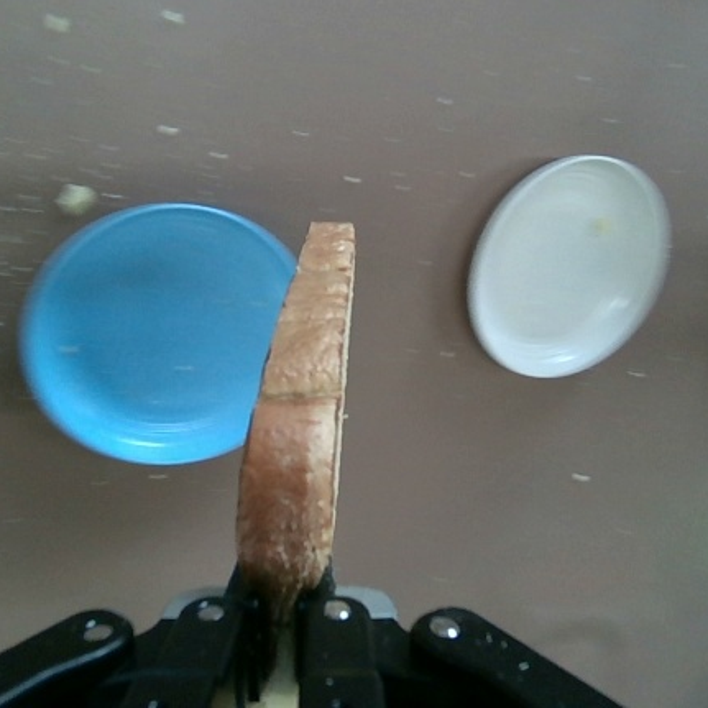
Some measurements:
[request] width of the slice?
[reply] 1.7 centimetres
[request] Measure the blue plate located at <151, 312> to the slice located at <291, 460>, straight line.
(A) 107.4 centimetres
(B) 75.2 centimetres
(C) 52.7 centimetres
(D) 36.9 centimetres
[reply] (D) 36.9 centimetres
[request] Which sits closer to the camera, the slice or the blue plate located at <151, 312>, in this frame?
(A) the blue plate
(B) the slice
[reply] (B) the slice
